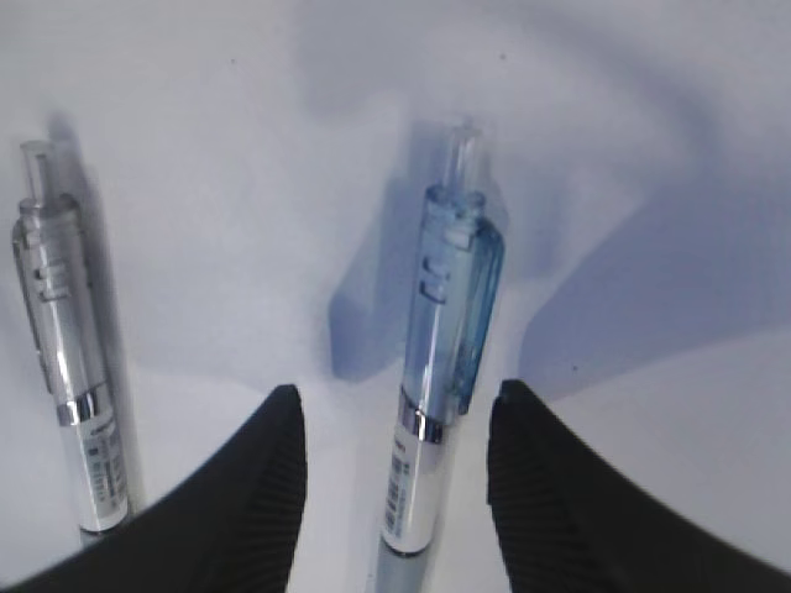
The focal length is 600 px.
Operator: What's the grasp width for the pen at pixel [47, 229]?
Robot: about 1.3 cm
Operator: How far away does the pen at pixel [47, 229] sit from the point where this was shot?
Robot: about 11.8 cm
